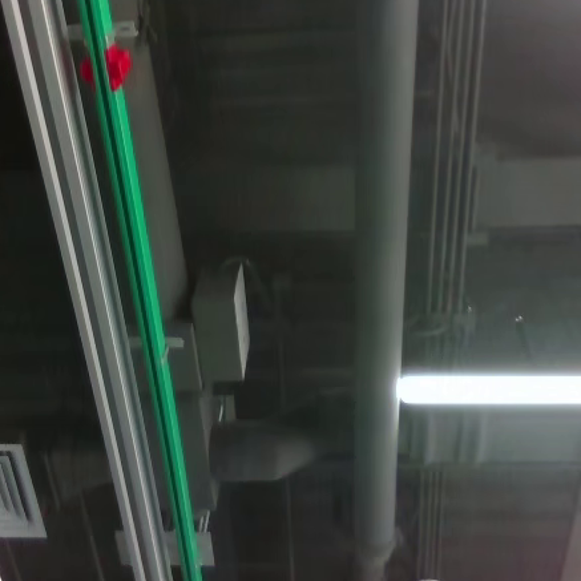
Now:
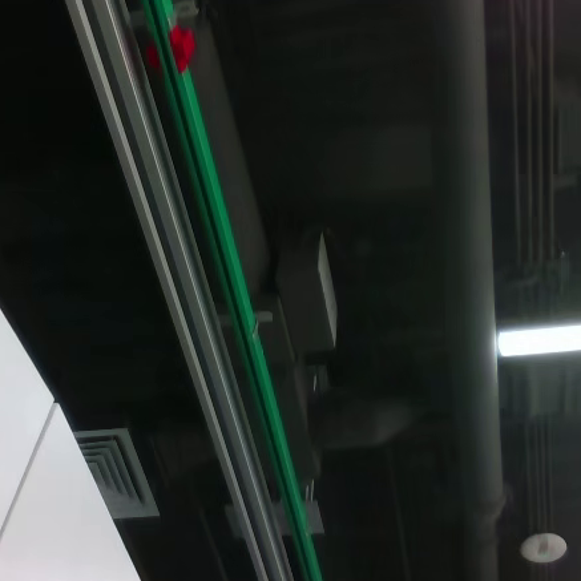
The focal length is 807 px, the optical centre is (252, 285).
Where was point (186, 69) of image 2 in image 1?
[120, 89]
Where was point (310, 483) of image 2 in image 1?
[205, 514]
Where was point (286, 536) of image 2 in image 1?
[175, 566]
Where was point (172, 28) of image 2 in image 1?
[109, 47]
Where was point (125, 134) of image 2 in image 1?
[50, 146]
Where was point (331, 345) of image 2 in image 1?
[240, 376]
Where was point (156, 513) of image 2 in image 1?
[43, 535]
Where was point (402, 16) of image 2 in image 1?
[338, 63]
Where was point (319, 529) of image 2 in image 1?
[210, 562]
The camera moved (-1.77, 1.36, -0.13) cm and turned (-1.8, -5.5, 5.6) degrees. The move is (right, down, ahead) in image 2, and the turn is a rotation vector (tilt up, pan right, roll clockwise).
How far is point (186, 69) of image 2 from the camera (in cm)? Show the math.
Same point in image 1: (120, 89)
Lens distortion: small
Corrected for the turn = (120, 89) rotated by (1.8, 5.5, -5.6) degrees = (178, 75)
Shift in x = 178 − 186 = -8 px, too small to triangulate
Depth ≈ 198.8 cm
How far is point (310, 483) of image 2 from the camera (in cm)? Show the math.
Same point in image 1: (205, 514)
Lens distortion: small
Corrected for the turn = (205, 514) rotated by (1.8, 5.5, -5.6) degrees = (304, 487)
Shift in x = 304 − 310 = -6 px, too small to triangulate
Depth ≈ 303.4 cm
